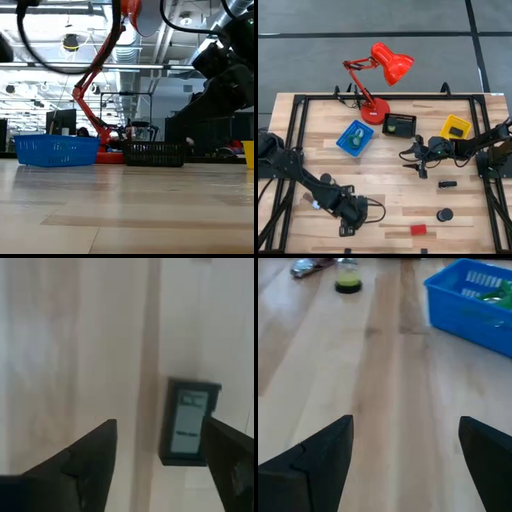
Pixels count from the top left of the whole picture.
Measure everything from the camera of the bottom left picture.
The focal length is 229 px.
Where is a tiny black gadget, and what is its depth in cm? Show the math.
Pixel: (189, 431)
Edge pixels: (183, 465), (195, 380)
Apparent size = √((195 - 183)² + (465 - 380)²) = 86 px
Real size ≈ 6.1 cm
Depth = focal length × real size / apparent size = 229 × 6.1 / 86 = 16.2 cm
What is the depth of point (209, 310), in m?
0.16
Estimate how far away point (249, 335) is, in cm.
16.9
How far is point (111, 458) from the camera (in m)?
0.09
